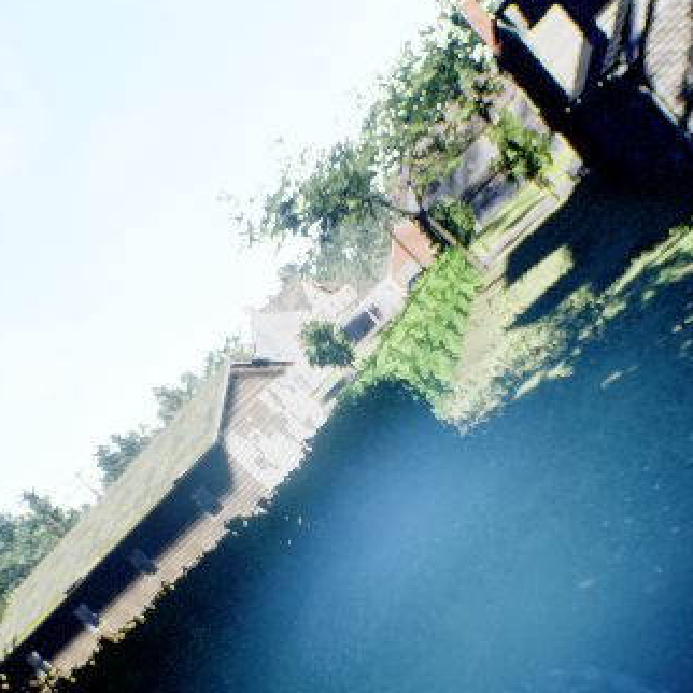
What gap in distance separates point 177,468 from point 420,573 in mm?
19722

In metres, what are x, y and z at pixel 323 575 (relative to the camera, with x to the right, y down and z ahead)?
(-0.45, 4.54, 13.00)

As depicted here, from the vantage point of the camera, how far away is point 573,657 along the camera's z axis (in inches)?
241

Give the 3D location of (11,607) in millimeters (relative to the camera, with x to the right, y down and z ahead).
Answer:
(-19547, 15234, 37649)

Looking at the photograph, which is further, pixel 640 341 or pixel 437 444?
pixel 437 444

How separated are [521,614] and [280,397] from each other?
93.7 feet

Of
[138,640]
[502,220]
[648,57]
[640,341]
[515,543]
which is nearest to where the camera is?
[515,543]

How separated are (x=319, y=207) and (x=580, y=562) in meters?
39.4

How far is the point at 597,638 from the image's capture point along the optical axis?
6124 millimetres

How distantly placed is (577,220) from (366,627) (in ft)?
71.7

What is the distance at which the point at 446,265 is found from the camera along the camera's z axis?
35767 millimetres

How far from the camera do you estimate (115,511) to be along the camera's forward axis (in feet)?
106

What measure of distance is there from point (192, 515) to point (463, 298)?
652 inches

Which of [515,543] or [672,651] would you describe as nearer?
[672,651]

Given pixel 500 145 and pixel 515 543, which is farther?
pixel 500 145

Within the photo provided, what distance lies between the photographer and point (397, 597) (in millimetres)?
10608

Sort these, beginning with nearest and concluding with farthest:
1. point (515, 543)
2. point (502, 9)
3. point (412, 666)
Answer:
1. point (412, 666)
2. point (515, 543)
3. point (502, 9)

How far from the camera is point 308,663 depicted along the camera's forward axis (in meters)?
11.2

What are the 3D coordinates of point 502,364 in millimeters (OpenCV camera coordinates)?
(4148, 607, 18689)

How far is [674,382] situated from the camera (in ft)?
31.4

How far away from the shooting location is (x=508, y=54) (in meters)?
27.6

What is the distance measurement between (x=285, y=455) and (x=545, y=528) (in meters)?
23.6

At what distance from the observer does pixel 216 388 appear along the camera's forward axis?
31.4 meters
